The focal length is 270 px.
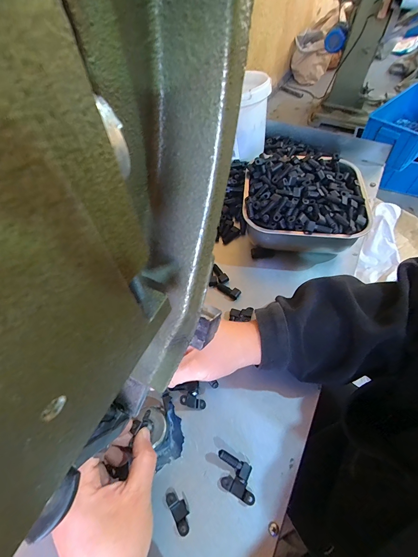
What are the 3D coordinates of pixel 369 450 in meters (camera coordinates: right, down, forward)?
(0.156, 0.167, 0.259)

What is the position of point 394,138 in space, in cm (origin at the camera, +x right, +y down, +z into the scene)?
(98.2, -74.3, 141.1)

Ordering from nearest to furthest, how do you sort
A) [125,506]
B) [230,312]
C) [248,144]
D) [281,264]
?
1. [125,506]
2. [230,312]
3. [281,264]
4. [248,144]

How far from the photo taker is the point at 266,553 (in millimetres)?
240

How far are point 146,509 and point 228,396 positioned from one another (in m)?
0.130

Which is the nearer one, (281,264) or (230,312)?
(230,312)

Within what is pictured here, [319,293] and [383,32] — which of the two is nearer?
[319,293]

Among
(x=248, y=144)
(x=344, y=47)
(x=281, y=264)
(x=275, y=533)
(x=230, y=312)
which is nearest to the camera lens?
(x=275, y=533)

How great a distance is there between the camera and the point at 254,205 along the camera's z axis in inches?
14.97

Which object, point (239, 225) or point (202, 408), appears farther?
point (239, 225)

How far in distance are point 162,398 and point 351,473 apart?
0.752 feet

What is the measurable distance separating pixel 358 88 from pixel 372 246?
1456 millimetres

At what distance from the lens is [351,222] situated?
0.359 meters

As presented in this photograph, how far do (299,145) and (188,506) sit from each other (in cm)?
60.1

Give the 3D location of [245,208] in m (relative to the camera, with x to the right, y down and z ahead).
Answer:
(0.053, -0.100, 0.383)

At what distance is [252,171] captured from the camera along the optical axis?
1.402 ft

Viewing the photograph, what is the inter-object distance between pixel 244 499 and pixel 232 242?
330 millimetres

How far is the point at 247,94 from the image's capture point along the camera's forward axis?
0.428m

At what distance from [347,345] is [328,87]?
2.608m

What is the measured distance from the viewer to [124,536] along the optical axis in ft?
0.624

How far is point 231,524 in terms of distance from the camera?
250 millimetres

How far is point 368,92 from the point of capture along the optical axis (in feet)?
7.103

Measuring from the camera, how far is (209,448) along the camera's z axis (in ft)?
0.927
